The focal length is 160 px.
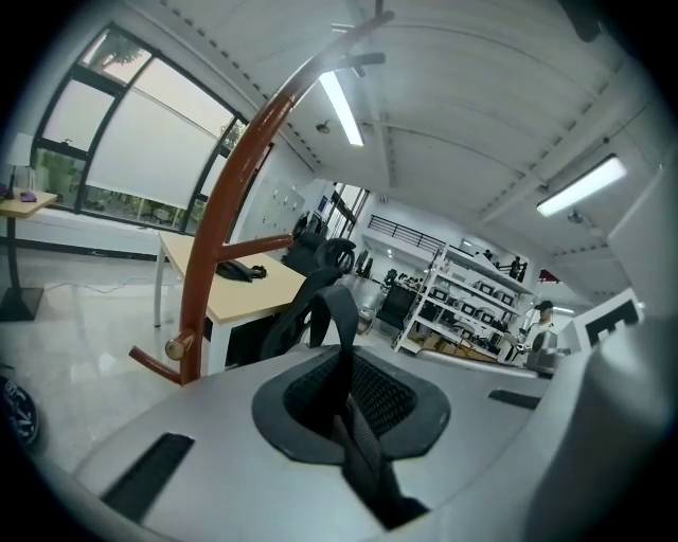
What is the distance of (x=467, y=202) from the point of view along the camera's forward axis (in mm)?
2275

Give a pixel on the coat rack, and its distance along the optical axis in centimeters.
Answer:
[216, 227], 13.4 centimeters

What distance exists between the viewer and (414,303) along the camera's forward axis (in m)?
2.464

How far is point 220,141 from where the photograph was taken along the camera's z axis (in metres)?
1.728

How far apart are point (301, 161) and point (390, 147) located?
2006mm

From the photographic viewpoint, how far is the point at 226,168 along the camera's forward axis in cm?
12.2

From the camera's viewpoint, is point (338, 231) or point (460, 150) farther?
point (338, 231)

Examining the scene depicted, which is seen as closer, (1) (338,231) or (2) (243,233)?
(2) (243,233)

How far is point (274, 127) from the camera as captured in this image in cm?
13.5

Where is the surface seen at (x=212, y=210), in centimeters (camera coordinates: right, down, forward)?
(-12.7, -5.8, 12.7)

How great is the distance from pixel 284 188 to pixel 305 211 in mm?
1265

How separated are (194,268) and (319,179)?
14.028 feet

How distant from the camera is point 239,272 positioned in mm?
731

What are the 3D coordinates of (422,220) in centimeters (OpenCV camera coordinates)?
(211.2, -127.7, 384.0)

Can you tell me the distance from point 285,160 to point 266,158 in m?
0.374

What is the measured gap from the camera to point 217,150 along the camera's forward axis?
1778 millimetres

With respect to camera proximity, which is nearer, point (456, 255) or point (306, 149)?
point (456, 255)

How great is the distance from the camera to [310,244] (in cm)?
168.0

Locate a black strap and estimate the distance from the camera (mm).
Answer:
[345,321], 101 mm
